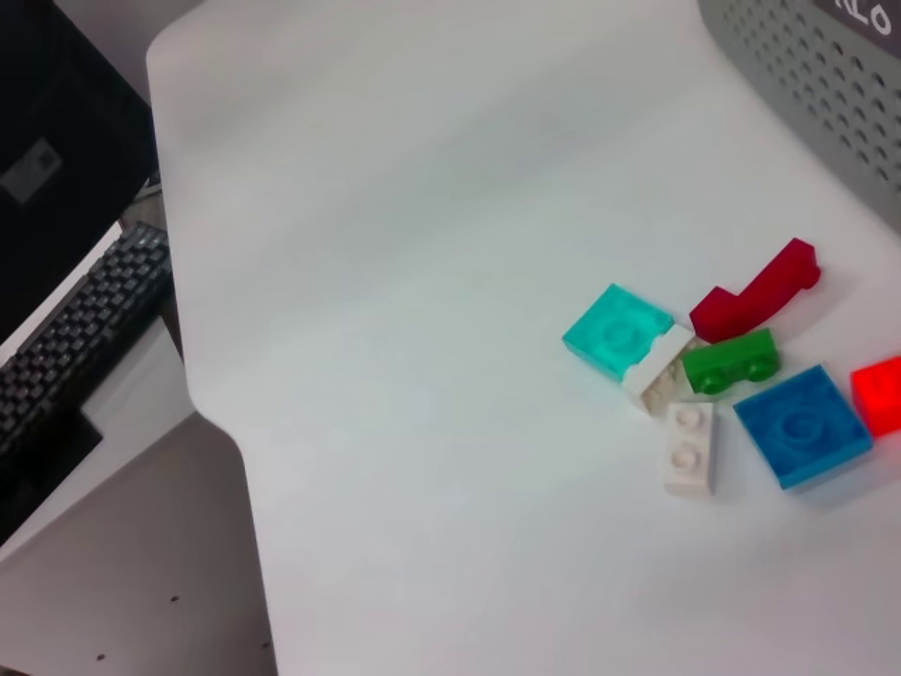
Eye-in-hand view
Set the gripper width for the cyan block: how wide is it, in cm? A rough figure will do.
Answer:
About 3 cm
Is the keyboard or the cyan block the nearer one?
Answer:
The cyan block
